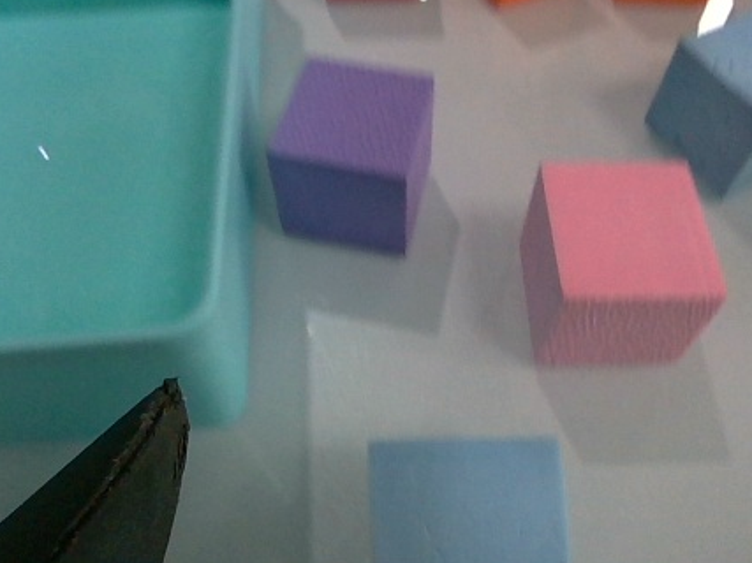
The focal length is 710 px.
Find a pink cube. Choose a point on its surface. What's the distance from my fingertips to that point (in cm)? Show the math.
Where the fingertips would meet: pixel (450, 374), depth ≈ 10.2 cm
Pink cube: pixel (622, 270), depth ≈ 25.0 cm
Forward = object depth - fingertip depth = 25.0 - 10.2 = 14.8 cm
Right of the fingertips ≈ 7.4 cm
Down from the fingertips ≈ -0.6 cm
Distance = √(forward² + right² + down²) = √(14.8² + 7.4² + (-0.6)²) = 16.6 cm
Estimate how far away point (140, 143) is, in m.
0.367
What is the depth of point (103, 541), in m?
0.076
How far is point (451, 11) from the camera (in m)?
0.434
